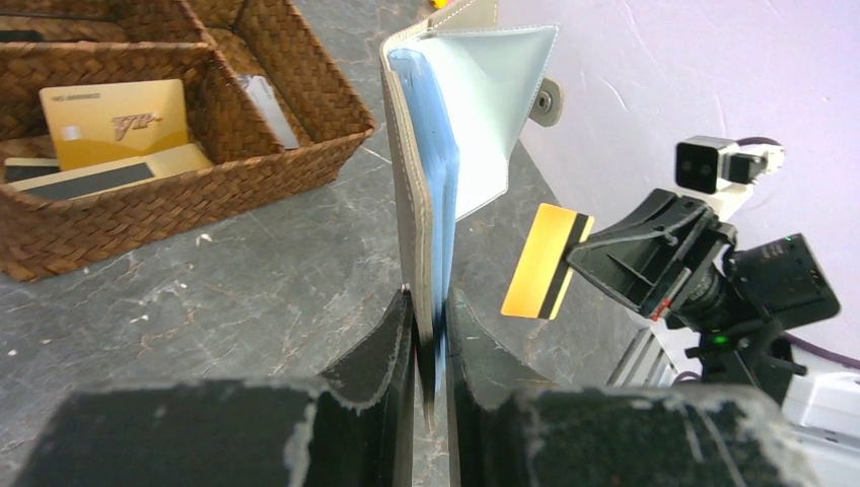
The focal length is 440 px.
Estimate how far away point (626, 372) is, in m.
0.635
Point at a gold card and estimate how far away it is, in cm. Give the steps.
Pixel: (115, 122)
Edges: (110, 84), (123, 158)
Apparent size = √((123 − 110)² + (158 − 84)²) = 75 px
Actual size ≈ 4.8 cm
Depth = focal length × actual size ÷ apparent size = 440 × 4.8 ÷ 75 = 28.2 cm
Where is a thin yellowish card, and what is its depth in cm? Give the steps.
Pixel: (563, 225)
Edges: (527, 317), (568, 210)
Apparent size = √((568 − 527)² + (317 − 210)²) = 115 px
Actual size ≈ 8.3 cm
Depth = focal length × actual size ÷ apparent size = 440 × 8.3 ÷ 115 = 31.8 cm
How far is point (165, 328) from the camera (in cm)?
27.6
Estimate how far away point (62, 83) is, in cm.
25.5
